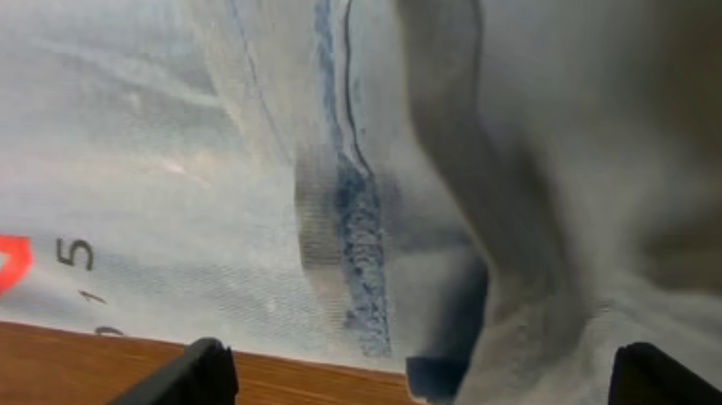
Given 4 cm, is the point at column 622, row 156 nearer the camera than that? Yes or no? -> No.
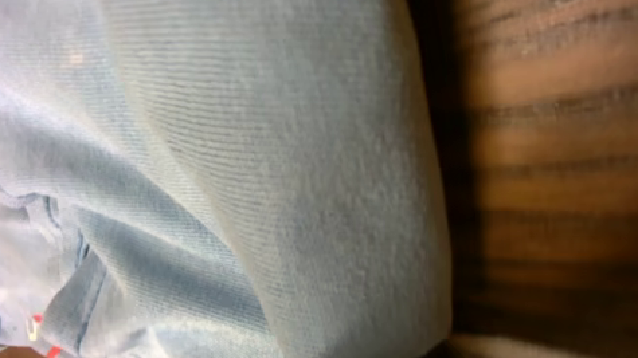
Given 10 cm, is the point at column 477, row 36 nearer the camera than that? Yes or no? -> Yes.
